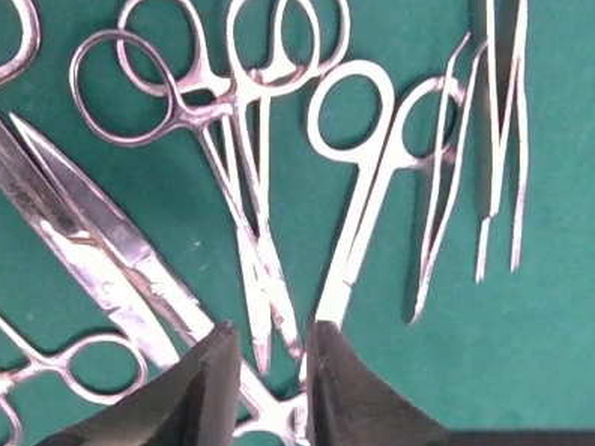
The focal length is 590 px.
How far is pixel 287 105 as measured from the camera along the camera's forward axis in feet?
0.53

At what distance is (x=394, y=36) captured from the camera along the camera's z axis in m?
0.16

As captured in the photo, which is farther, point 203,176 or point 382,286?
point 382,286

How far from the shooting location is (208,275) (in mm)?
179

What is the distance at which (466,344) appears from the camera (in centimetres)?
23.2

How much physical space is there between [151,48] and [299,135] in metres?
0.05

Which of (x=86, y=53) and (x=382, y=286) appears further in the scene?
(x=382, y=286)

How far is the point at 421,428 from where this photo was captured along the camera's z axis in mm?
78

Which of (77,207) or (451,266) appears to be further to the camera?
(451,266)

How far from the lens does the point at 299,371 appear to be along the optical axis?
0.686 ft

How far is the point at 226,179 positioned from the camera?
166mm

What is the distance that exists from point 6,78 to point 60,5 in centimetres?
2.1

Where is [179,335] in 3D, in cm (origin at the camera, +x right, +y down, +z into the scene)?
(-3.7, 3.6, 18.5)

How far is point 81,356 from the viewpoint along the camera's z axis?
0.18 m

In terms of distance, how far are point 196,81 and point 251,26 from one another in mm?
20

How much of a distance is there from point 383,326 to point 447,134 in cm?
7.3

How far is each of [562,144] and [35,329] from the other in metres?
0.18

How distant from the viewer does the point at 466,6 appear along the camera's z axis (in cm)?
16.6

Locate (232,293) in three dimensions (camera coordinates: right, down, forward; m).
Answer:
(-0.021, 0.022, 0.185)

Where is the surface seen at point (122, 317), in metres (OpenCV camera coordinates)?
(-0.052, 0.028, 0.175)

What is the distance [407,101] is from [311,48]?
3.5cm

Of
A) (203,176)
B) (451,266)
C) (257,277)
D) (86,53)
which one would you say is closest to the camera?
(86,53)

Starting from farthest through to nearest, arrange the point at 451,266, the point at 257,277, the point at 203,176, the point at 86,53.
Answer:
the point at 451,266 → the point at 257,277 → the point at 203,176 → the point at 86,53
